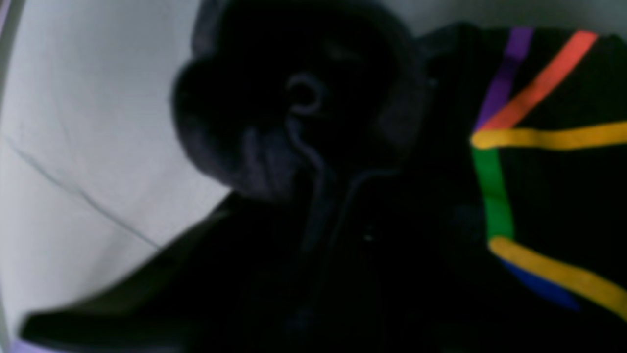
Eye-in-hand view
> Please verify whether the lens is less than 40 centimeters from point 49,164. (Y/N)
Y
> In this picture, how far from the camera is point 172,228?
18.7 centimeters
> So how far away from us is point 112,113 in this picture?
18.8 centimeters
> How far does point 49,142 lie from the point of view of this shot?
21.2 centimeters
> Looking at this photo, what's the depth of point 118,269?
20.6 centimeters
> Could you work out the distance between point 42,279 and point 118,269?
11.0 centimeters
